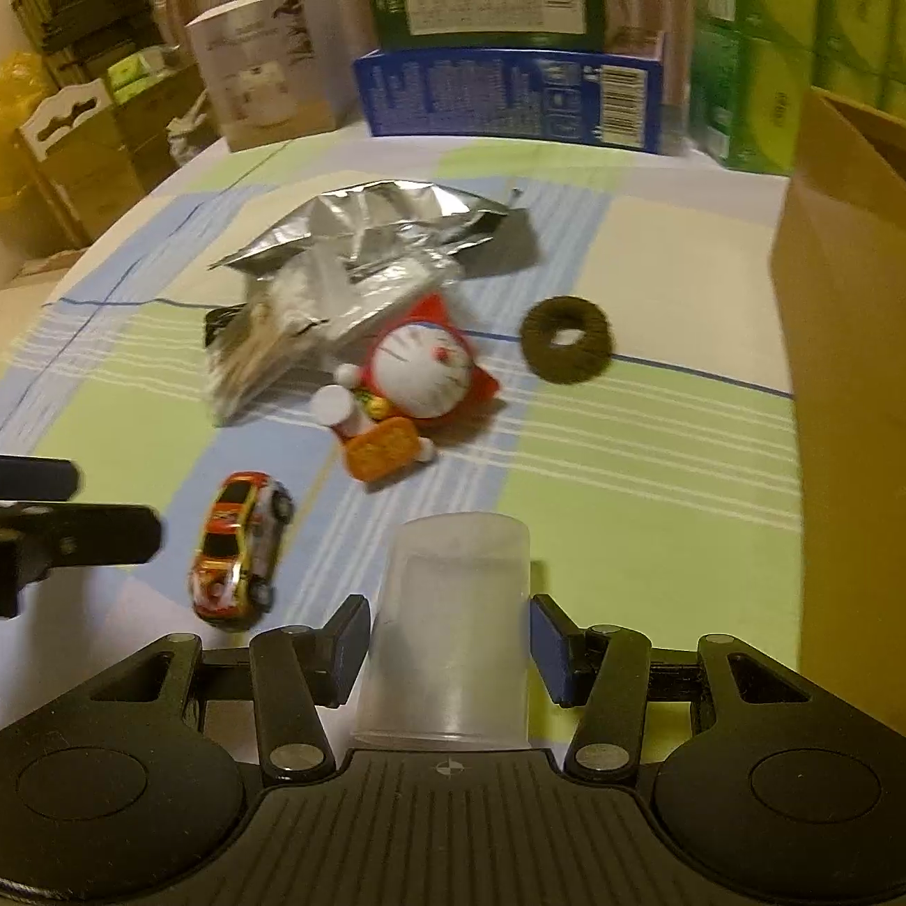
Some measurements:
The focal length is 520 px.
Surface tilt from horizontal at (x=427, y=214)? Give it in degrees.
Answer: 39
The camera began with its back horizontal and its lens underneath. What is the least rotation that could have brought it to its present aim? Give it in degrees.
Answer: 35
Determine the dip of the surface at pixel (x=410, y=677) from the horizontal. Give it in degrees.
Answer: 10
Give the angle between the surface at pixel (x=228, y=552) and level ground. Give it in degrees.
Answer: 8
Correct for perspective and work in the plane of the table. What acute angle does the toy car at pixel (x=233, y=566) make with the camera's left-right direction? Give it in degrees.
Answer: 85
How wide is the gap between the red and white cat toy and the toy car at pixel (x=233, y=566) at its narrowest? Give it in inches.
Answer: 1.1
